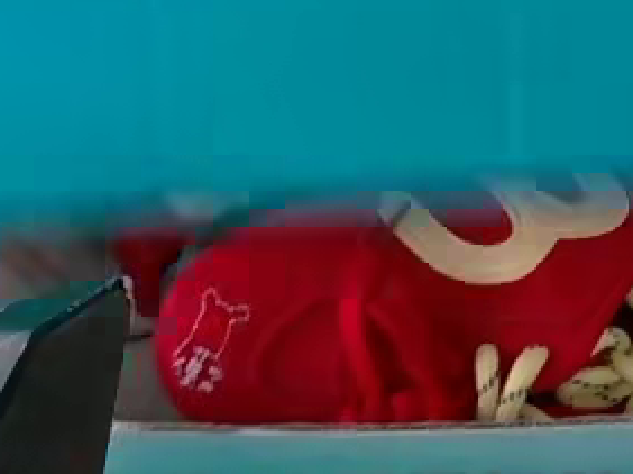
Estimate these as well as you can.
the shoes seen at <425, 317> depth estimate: 21.3 centimeters
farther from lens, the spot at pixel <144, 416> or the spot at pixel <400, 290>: the spot at pixel <144, 416>
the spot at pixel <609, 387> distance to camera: 22.1 centimeters
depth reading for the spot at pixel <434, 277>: 21.7 centimeters
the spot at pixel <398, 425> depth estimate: 20.7 centimeters
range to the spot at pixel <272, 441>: 21.5 centimeters
